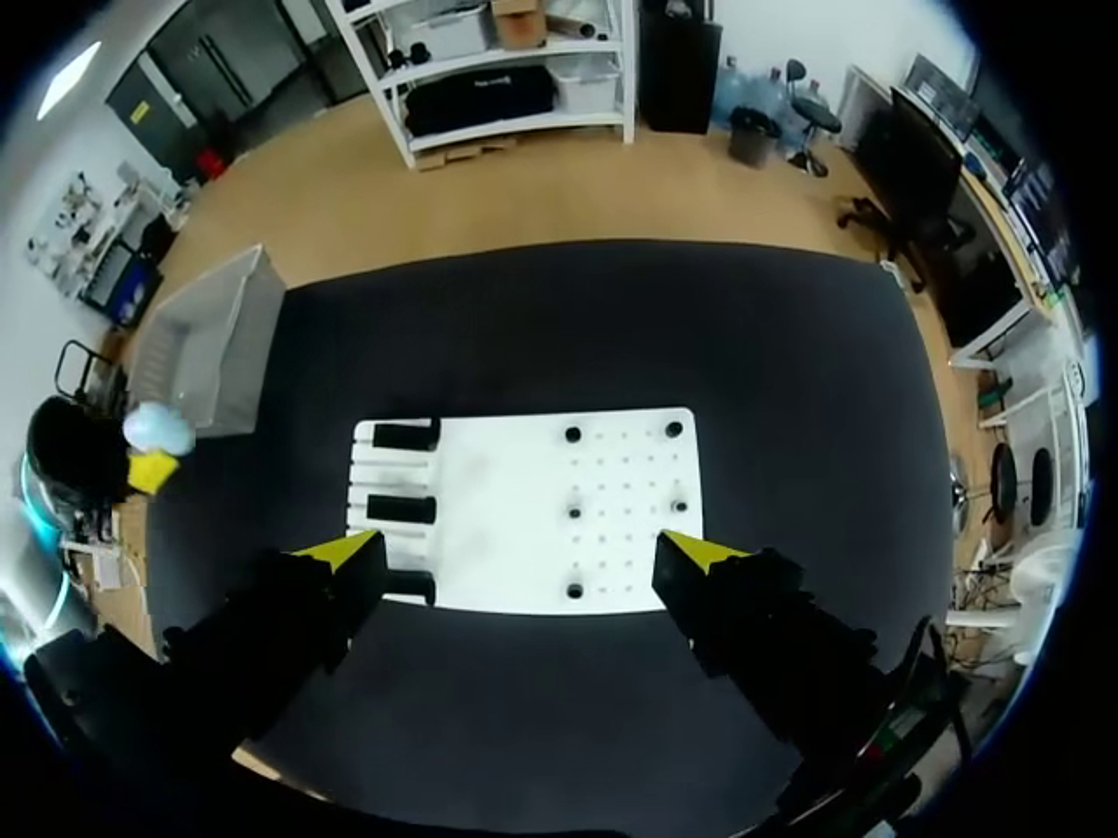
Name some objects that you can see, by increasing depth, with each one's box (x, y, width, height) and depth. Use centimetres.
1. white pegboard: [346, 409, 356, 206]; 27.4 cm
2. black trash can: [730, 106, 51, 63]; 112.0 cm
3. white metal shelf: [409, 110, 215, 42]; 138.5 cm

